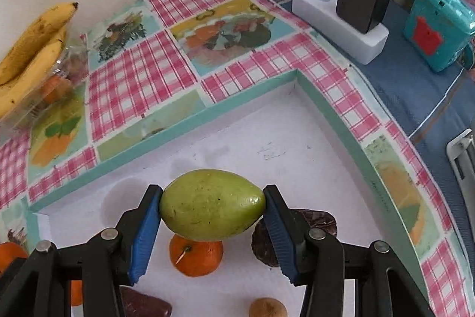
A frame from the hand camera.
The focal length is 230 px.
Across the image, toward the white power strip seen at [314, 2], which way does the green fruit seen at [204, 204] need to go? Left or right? Right.
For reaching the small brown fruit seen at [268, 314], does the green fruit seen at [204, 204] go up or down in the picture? Down.
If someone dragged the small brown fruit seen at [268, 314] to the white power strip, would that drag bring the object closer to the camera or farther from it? Farther.
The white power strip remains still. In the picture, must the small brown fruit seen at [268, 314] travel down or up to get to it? Up.
